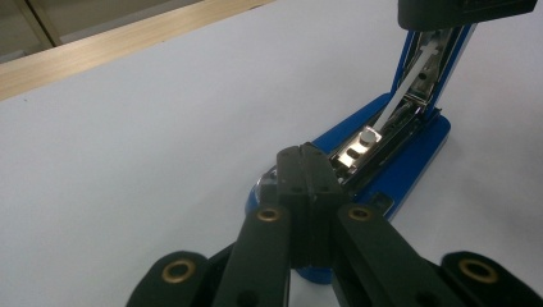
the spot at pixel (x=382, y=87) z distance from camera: 0.211 m
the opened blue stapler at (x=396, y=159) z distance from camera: 0.145 m
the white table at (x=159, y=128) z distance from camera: 0.174 m
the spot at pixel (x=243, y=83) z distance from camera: 0.208 m
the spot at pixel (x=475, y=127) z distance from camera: 0.185 m
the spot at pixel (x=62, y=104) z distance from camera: 0.186 m
